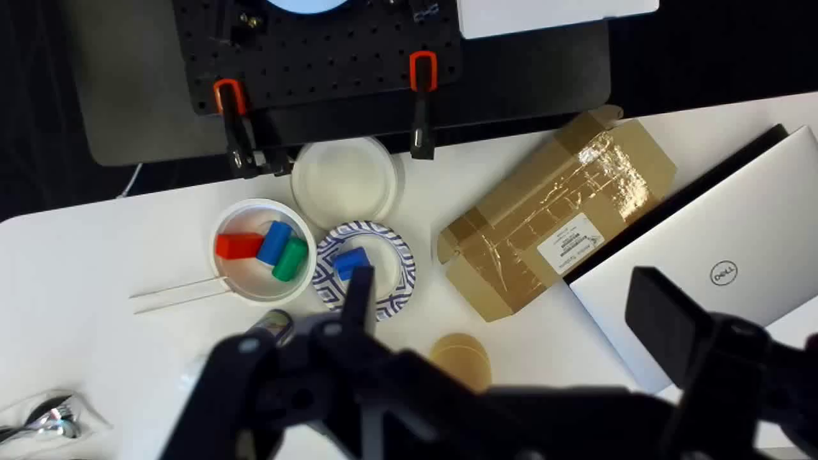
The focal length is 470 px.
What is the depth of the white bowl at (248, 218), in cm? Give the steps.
Real size ≈ 15.6 cm
Opposite edges: (217, 224), (310, 279)
Size in the image = √((310 - 217)² + (279 - 224)²) = 108 px
Distance from the camera = focal length × real size / size in the image = 470 × 15.6 / 108 = 67.9 cm
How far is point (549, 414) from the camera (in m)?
0.09
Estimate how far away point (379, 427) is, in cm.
9.7
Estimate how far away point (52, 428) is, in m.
0.79
